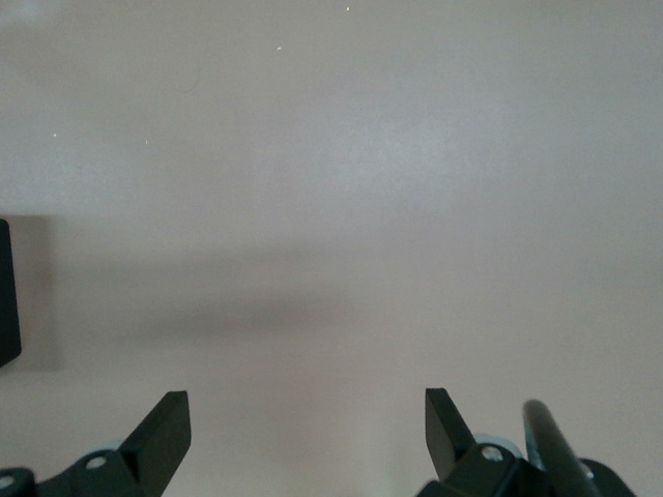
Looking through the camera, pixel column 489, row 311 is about 62.9 centimetres away.
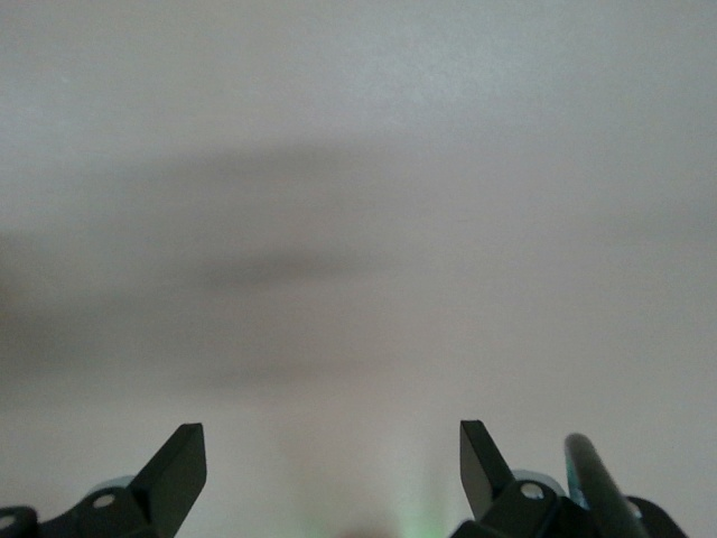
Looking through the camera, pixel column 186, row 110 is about 43.6 centimetres away.
